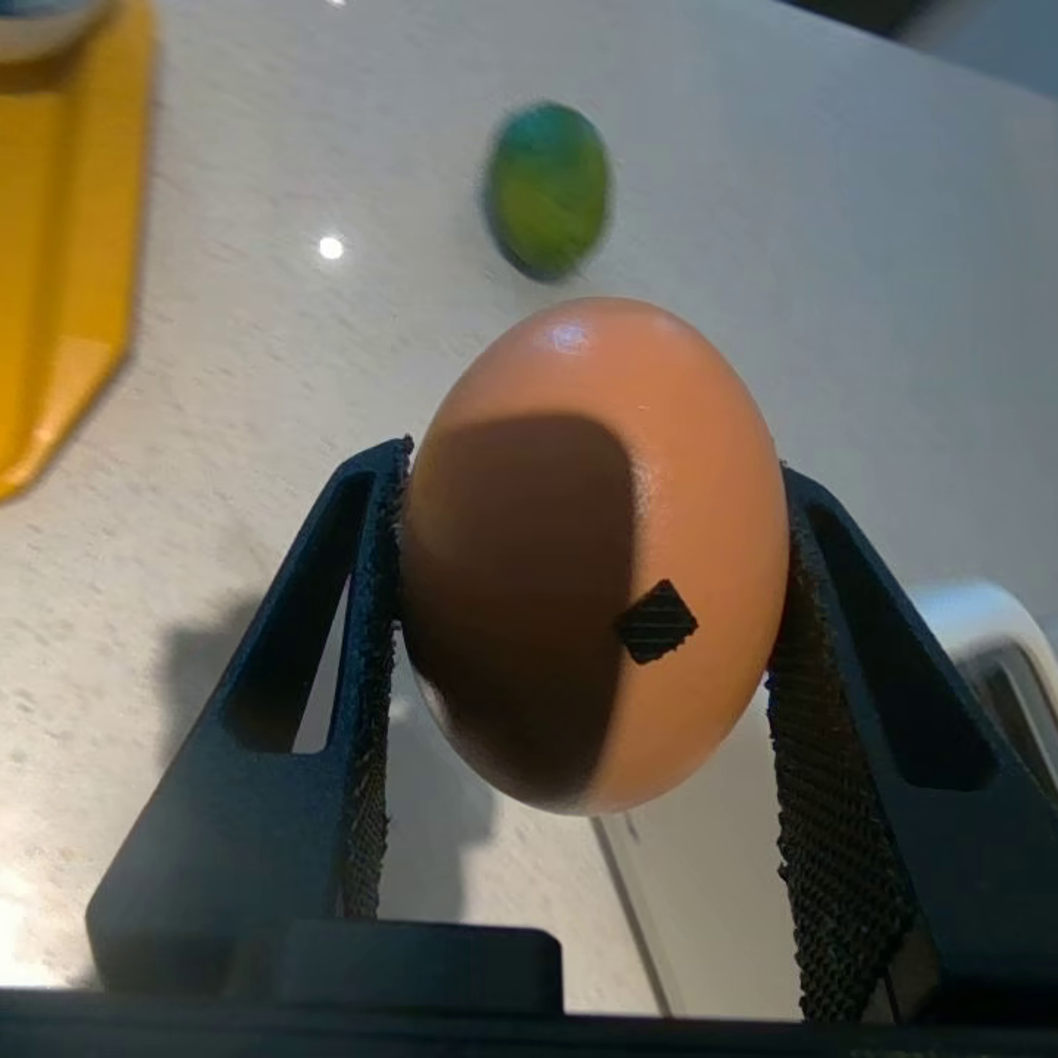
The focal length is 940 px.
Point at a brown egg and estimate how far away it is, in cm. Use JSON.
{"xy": [592, 519], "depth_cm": 9.6}
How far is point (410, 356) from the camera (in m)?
0.455
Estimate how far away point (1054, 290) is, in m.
0.666
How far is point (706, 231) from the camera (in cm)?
56.1
